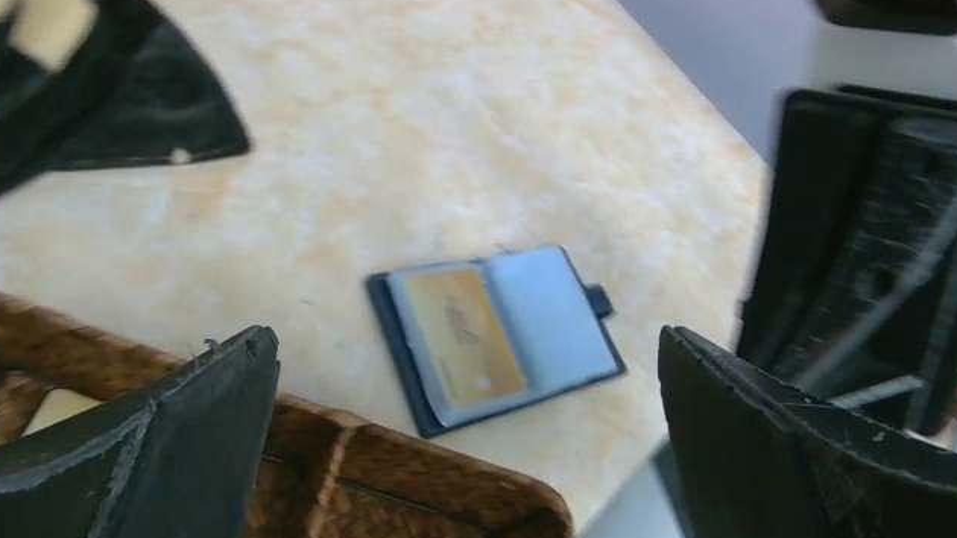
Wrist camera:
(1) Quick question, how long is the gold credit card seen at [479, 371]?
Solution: 8.5 centimeters.
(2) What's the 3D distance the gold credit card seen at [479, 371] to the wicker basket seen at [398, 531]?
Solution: 10.1 centimeters.
